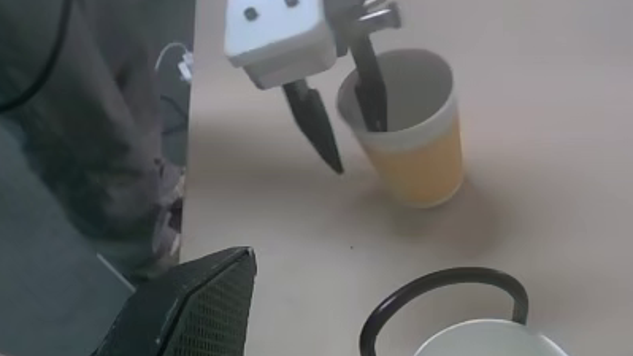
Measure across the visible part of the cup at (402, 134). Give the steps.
Physical size ≈ 6.2 cm
Endpoints: (369, 156), (455, 100)
Size in pixels = √((455 − 369)² + (156 − 100)²) = 103 px
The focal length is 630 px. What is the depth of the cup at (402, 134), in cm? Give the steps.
Depth = focal length × physical size ÷ size in pixels = 630 × 6.2 ÷ 103 = 37.9 cm
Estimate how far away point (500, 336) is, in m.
0.254
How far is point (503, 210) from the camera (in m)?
0.415
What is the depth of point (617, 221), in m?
0.402
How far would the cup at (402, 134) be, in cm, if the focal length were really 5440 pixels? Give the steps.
Depth = focal length × physical size ÷ size in pixels = 5440 × 6.2 ÷ 103 = 327.5 cm
